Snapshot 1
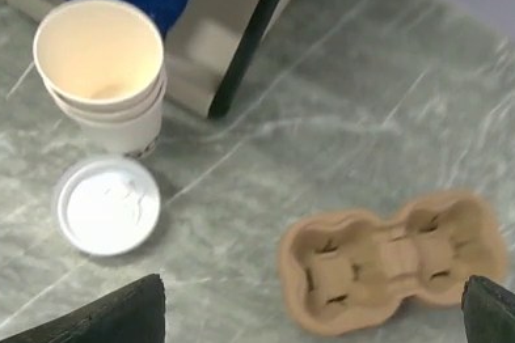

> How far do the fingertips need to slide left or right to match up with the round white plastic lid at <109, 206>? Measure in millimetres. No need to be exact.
left: 201 millimeters
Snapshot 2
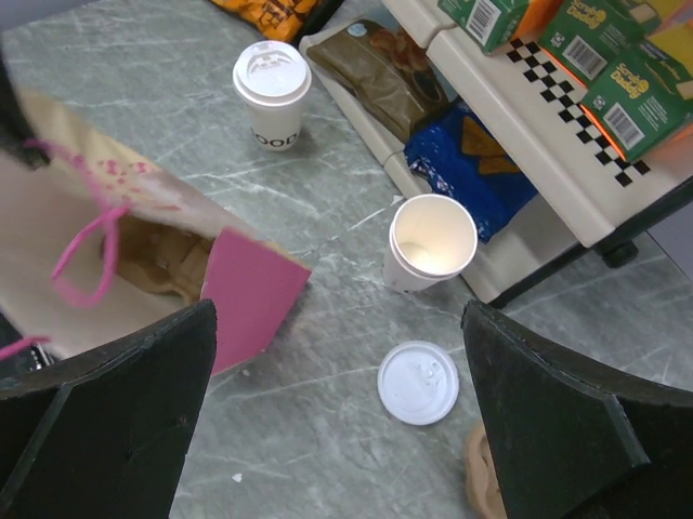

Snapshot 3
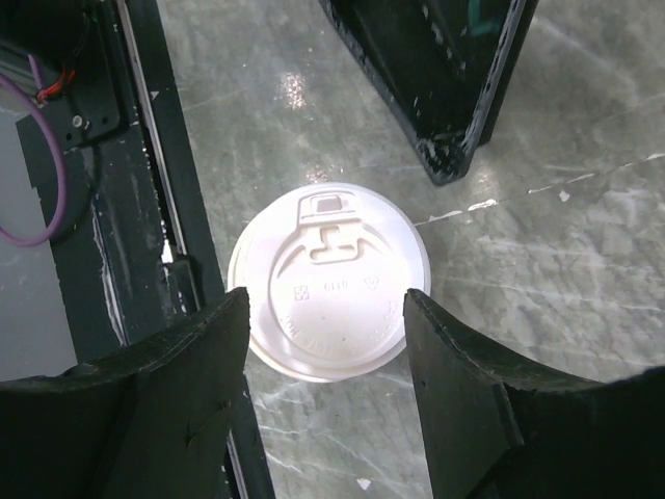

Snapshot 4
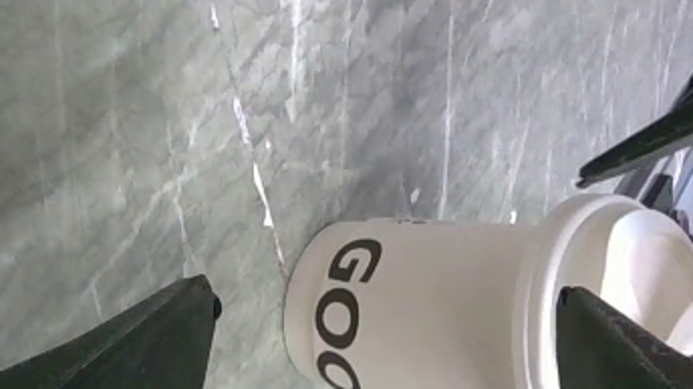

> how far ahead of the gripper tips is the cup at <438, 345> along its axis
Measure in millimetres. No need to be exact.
about 33 millimeters
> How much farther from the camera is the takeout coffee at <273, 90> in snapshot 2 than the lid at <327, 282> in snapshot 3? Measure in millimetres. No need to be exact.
296 millimeters
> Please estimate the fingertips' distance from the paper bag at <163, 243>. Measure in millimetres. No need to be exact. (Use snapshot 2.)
about 424 millimeters
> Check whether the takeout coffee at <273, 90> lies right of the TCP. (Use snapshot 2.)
no
